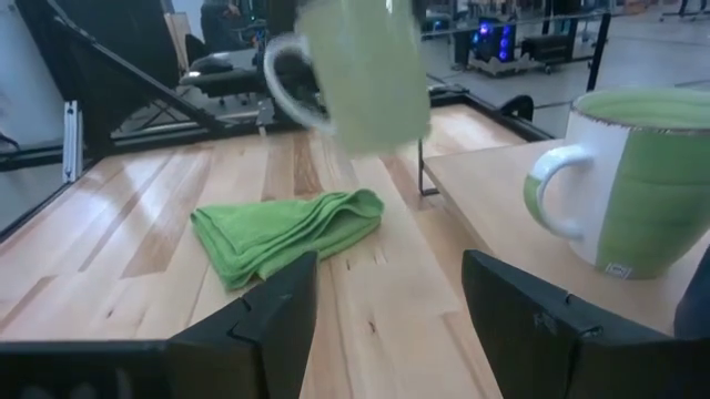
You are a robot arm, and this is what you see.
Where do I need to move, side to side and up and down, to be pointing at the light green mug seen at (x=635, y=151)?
5.2 inches right; 0.6 inches up
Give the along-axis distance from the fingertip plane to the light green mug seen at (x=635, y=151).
about 3.4 inches
